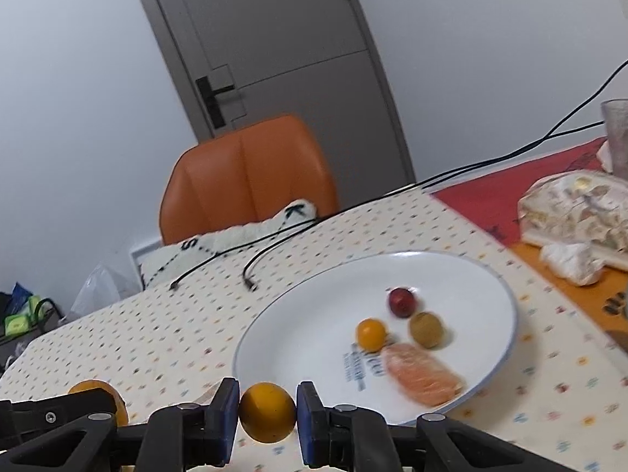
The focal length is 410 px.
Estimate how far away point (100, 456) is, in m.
0.073
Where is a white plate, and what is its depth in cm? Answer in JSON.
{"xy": [302, 338], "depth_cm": 34.4}
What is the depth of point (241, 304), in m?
0.473
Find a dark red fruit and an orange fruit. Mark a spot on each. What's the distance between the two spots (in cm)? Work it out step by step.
Dark red fruit: pixel (402, 301), depth ≈ 31.8 cm
Orange fruit: pixel (369, 331), depth ≈ 29.8 cm
Offset across the image ≈ 3.9 cm
Depth offset = 31.8 − 29.8 = 2.0 cm
Distance = √(offset across the image² + depth offset²) = √(3.9² + 2.0²) = 4.4 cm
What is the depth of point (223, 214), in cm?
103.8
